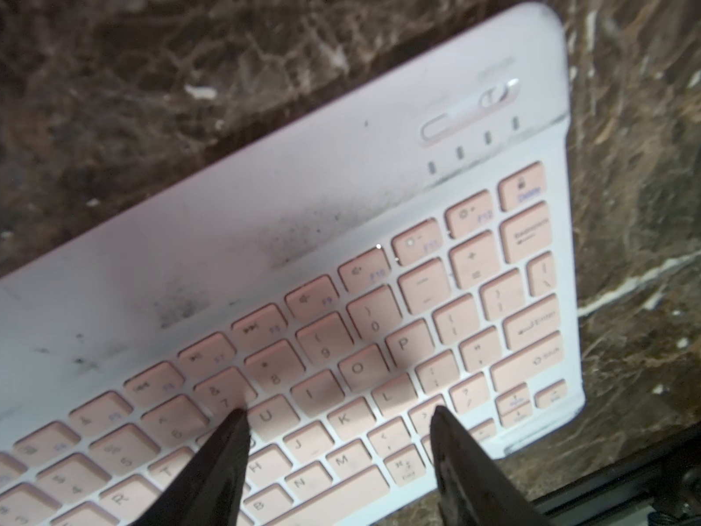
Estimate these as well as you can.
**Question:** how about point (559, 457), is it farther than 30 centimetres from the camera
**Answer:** no

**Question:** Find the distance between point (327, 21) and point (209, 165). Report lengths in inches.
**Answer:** 1.6

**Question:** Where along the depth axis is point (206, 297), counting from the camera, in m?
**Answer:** 0.080

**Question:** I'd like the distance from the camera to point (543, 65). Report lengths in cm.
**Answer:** 7.9

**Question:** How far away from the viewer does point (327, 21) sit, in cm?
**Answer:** 6.4

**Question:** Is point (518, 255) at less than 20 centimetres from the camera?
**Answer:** yes

